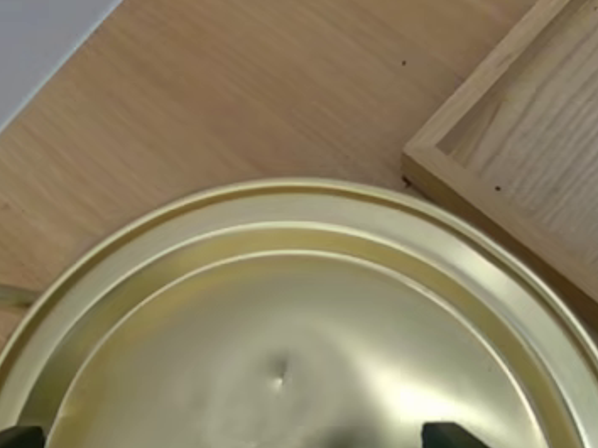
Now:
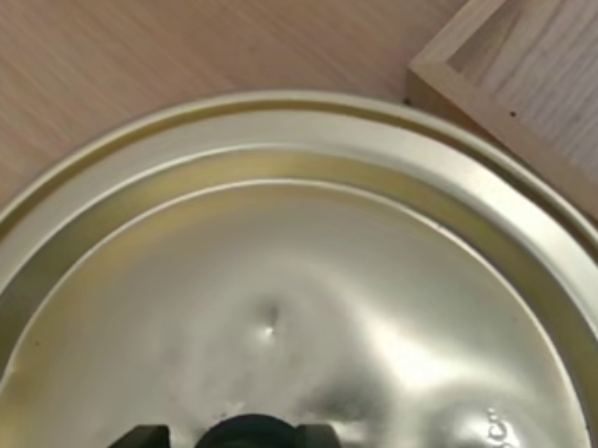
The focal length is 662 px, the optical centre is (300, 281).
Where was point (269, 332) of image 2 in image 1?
[279, 382]
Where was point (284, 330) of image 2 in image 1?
[292, 381]
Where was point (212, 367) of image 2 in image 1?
[231, 415]
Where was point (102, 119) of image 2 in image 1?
[135, 197]
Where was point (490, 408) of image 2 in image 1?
hidden
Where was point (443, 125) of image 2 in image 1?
[425, 207]
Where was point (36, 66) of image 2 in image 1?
[78, 152]
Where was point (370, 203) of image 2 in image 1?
[365, 273]
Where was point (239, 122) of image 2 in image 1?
[253, 206]
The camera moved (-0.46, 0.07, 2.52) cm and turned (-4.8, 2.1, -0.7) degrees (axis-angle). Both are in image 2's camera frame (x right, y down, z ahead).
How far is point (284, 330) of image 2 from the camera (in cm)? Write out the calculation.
Same point in image 1: (292, 381)
Lens distortion: small
Corrected for the turn = (292, 381) rotated by (4.8, -2.1, 0.7) degrees = (267, 325)
Disparity in x = 267 - 284 = -17 px
Pixels from centre = 267 - 300 = -33 px
Depth = (focal length × move right - pixels from centre × move ahead) / disparity = (662 × (-0.46) - (-33) × 2.52) / (-17) = (-304.52 - (-83.16)) / (-17) = -221.36 / (-17) = 13.0 cm
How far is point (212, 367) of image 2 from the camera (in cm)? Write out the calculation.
Same point in image 1: (231, 415)
Lens distortion: small
Corrected for the turn = (231, 415) rotated by (4.8, -2.1, 0.7) degrees = (206, 358)
Disparity in y = 358 - 367 = -9 px, too small to triangulate
Depth by eye ≈ 14.1 cm
